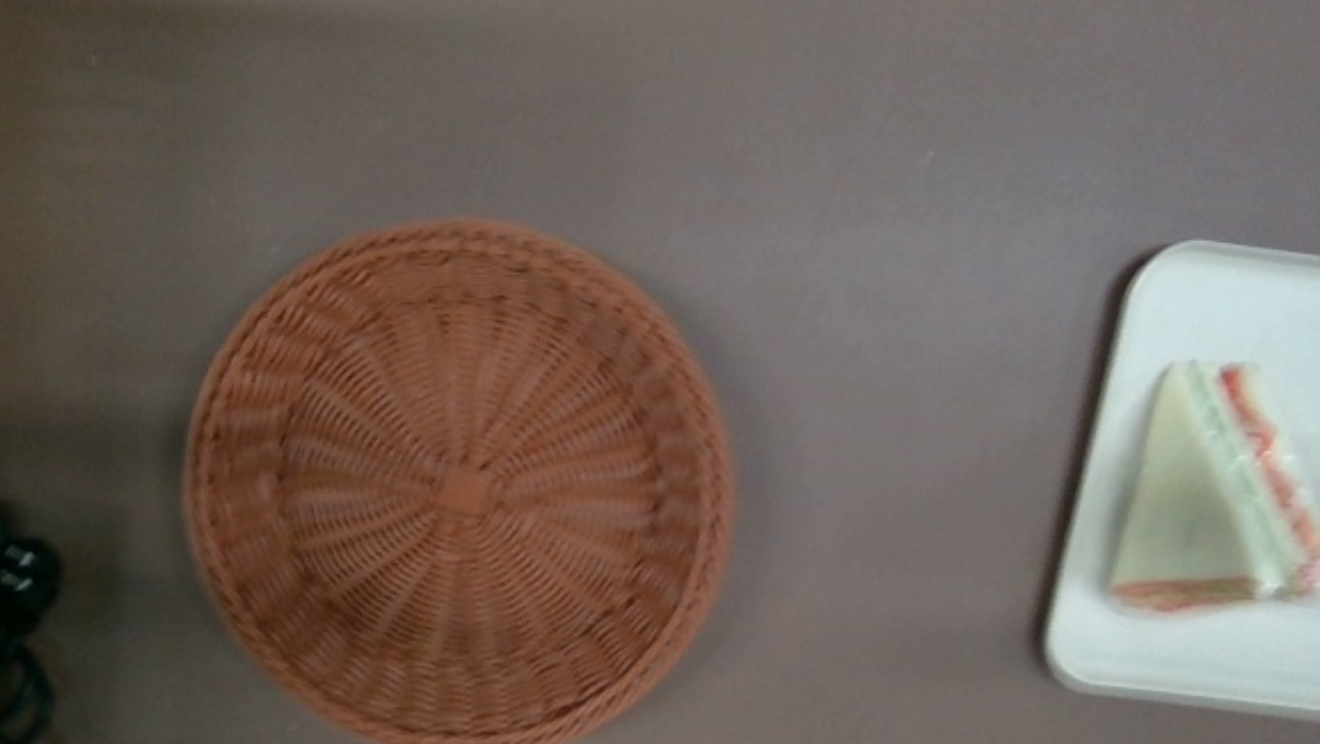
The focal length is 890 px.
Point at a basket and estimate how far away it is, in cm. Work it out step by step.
Pixel: (458, 452)
Opposite edges: (186, 488), (730, 488)
Apparent size = 730 − 186 = 544 px
True size ≈ 28.9 cm
Depth = focal length × true size / apparent size = 890 × 28.9 / 544 = 47.3 cm
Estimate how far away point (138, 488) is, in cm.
52.6
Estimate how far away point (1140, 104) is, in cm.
48.7
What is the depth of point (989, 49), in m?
0.48
